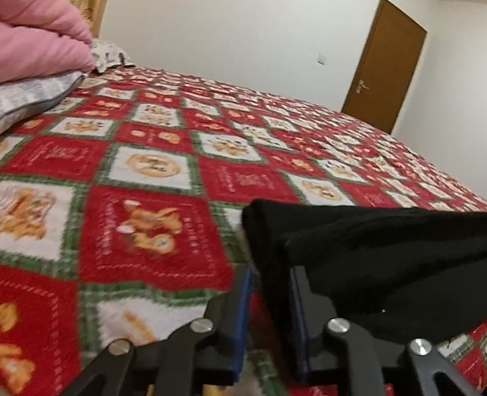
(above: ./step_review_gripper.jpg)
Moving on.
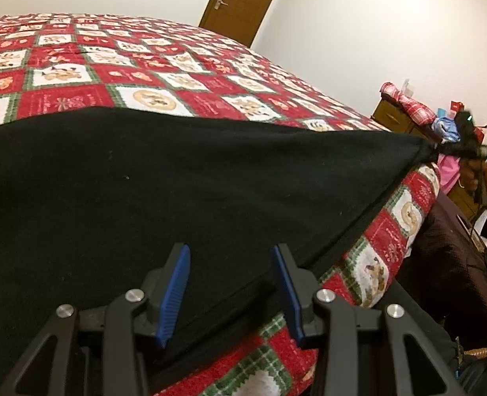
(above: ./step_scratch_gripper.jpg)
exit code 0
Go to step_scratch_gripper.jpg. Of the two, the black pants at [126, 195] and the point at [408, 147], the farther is the point at [408, 147].
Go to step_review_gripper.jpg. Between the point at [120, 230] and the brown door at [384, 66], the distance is 3.33 m.
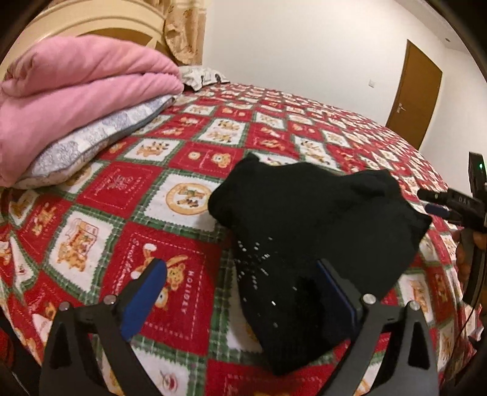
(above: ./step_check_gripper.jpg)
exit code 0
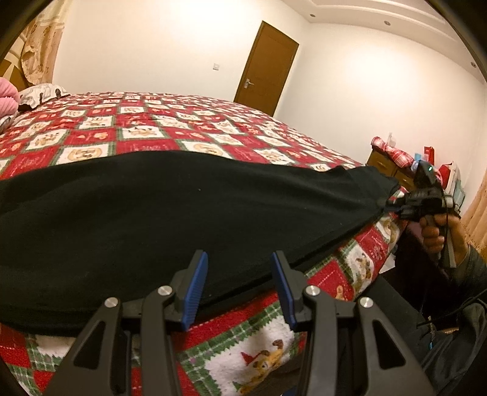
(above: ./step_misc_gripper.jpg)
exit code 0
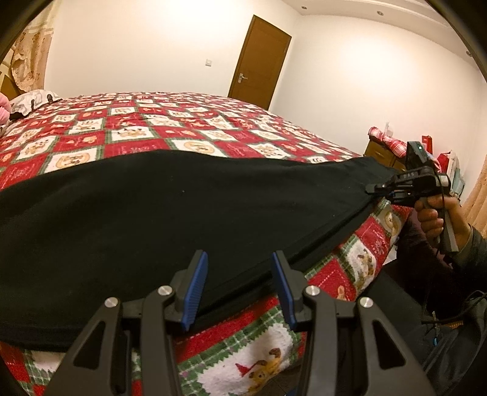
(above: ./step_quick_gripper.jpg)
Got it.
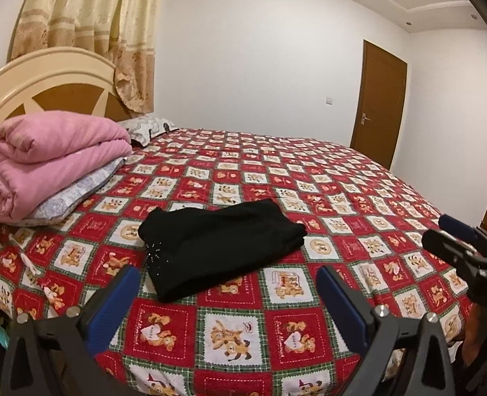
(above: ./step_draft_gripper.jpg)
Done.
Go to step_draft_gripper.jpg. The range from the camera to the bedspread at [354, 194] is 0.71 m.
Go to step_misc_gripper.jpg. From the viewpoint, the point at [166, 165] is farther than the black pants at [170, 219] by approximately 0.04 m.
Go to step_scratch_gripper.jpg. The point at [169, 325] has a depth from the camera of 0.07 m.
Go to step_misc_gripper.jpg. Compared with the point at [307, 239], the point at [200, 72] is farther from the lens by 1.79 m.
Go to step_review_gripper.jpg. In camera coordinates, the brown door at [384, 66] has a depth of 2.57 m.
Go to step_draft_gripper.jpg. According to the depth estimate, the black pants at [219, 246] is 0.34 m from the camera.
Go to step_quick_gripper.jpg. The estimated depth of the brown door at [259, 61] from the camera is 2.25 m.
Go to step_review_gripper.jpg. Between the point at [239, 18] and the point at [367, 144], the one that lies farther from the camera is the point at [239, 18].
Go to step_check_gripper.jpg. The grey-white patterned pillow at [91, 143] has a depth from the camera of 0.20 m.
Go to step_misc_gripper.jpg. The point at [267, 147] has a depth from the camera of 0.45 m.
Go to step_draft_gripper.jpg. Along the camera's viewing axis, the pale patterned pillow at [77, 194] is 0.40 m out.
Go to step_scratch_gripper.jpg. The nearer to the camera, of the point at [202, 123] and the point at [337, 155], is the point at [202, 123].
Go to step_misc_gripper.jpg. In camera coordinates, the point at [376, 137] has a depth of 1.42 m.
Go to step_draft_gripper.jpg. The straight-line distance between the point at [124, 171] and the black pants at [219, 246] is 0.52 m.
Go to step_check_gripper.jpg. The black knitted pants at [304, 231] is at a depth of 0.13 m.
